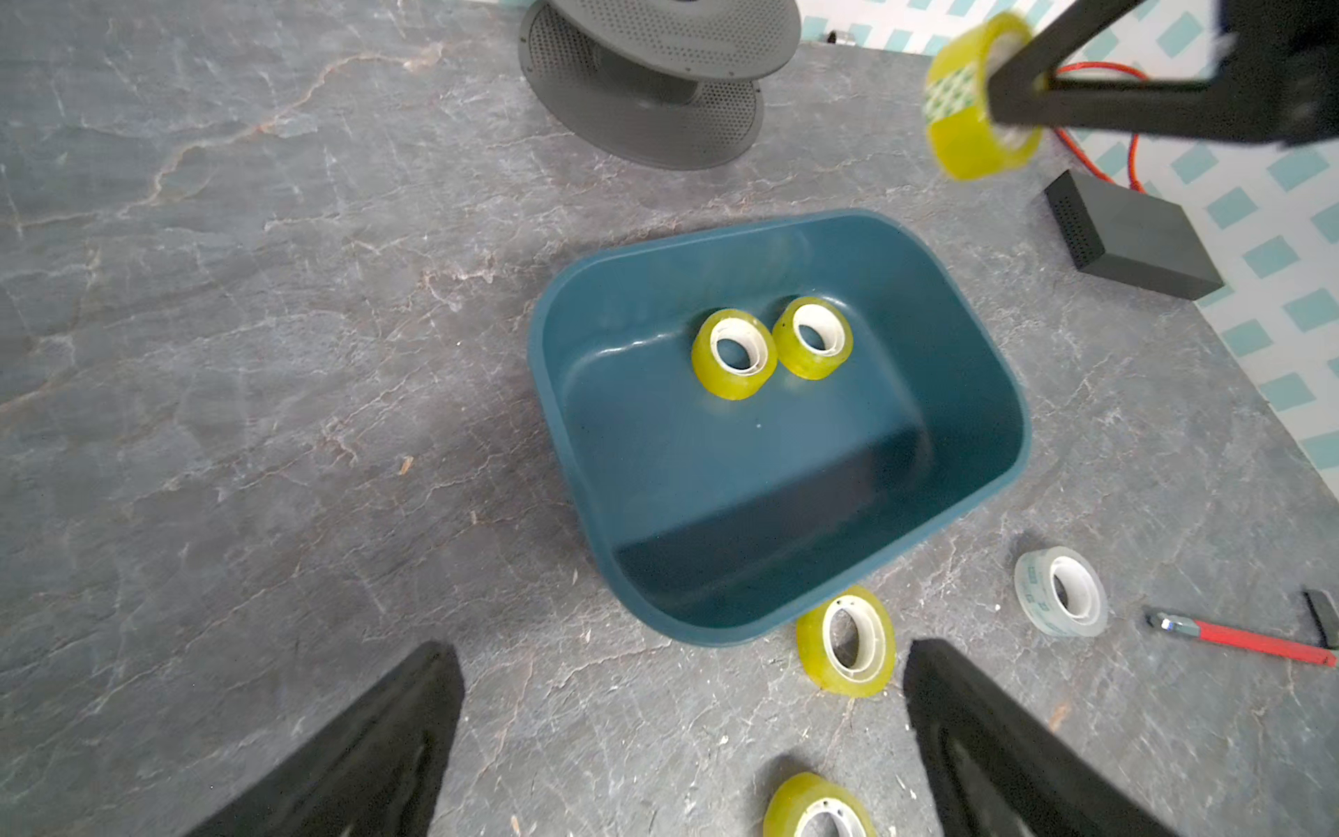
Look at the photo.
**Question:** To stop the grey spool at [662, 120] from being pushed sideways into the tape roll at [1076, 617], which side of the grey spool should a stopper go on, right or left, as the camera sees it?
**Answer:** right

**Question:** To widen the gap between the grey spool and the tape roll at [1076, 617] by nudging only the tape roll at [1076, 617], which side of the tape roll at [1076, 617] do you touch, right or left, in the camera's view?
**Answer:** left

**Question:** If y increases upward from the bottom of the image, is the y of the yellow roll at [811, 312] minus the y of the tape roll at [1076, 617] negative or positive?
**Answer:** positive

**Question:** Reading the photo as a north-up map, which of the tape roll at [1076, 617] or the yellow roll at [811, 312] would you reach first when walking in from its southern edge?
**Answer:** the tape roll

